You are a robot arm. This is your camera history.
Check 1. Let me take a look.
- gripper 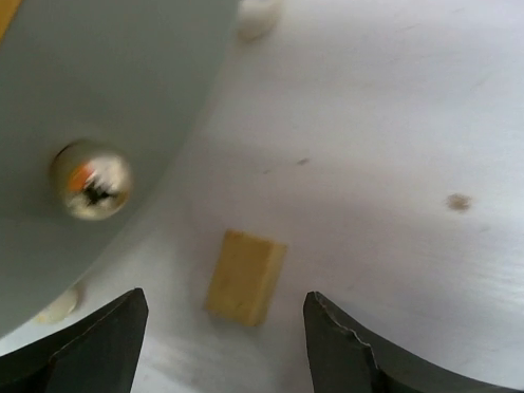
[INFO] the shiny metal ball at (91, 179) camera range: 11.8 cm
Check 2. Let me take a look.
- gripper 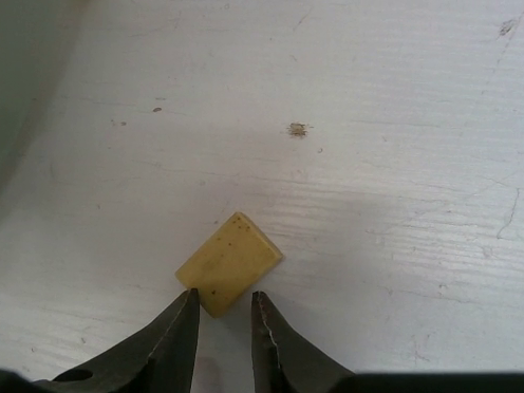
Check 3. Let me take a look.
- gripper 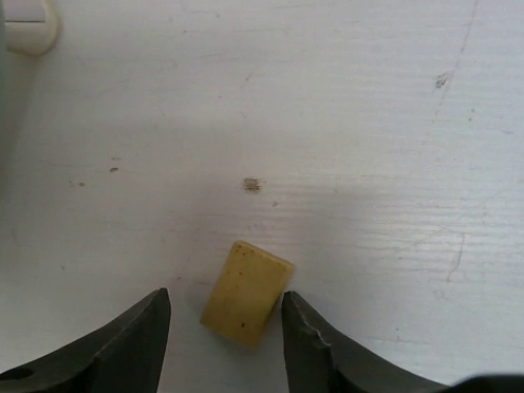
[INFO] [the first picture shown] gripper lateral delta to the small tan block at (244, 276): 0.7 cm right
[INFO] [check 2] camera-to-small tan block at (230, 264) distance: 15.1 cm
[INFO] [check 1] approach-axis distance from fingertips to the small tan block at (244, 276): 1.0 cm
